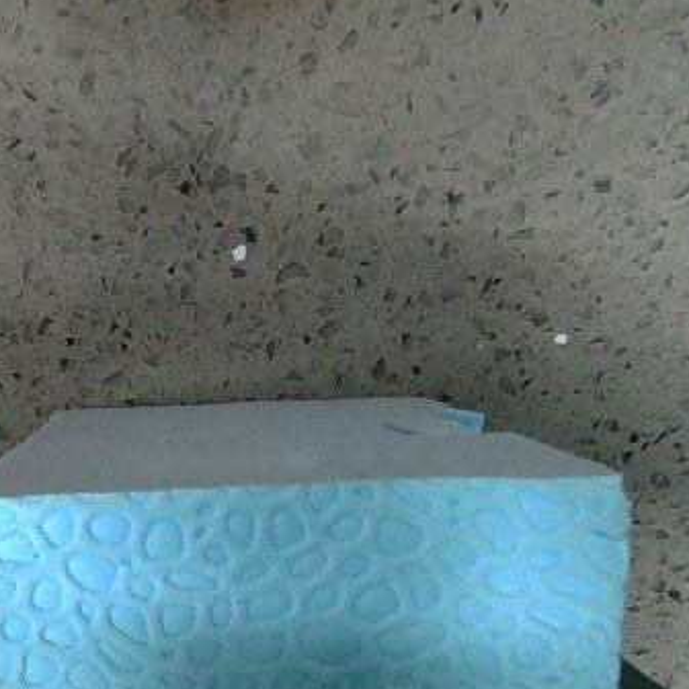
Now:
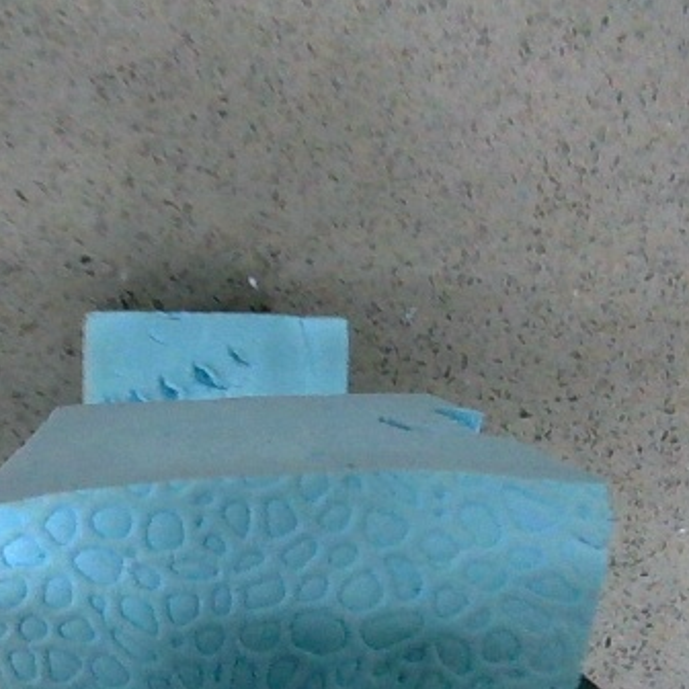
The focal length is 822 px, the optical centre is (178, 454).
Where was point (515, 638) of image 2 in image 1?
moved
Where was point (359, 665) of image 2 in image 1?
moved
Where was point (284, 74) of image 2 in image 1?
out of view
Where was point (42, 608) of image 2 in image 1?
moved
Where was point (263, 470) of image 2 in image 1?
moved
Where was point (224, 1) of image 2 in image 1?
out of view
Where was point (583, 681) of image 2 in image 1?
on the gripper
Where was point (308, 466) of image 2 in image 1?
moved
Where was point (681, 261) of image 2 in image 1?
out of view
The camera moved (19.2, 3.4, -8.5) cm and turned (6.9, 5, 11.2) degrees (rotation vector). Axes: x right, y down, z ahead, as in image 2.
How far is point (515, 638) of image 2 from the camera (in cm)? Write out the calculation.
Same point in image 1: it moved, so can't triangulate
Depth ≈ 7.3 cm
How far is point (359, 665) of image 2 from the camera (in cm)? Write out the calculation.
Same point in image 1: it moved, so can't triangulate
Depth ≈ 7.3 cm
